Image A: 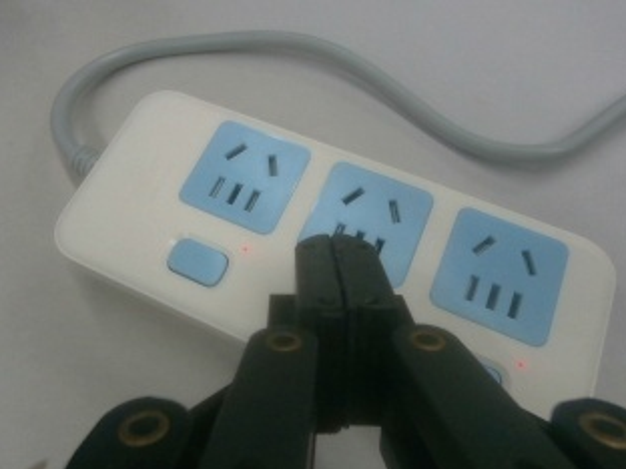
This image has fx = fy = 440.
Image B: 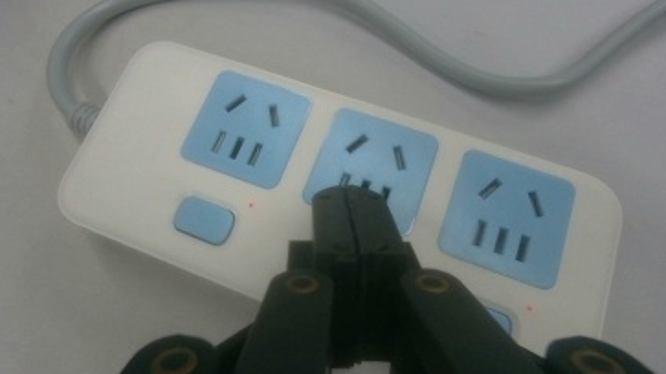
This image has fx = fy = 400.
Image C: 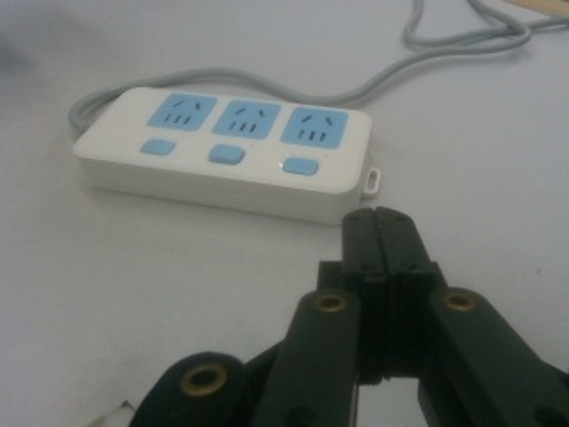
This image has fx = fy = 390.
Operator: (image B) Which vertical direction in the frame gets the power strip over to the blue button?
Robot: down
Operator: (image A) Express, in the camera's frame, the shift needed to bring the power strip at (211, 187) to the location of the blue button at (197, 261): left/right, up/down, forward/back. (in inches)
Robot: 0.1 inches left, 0.9 inches down, 0.3 inches back
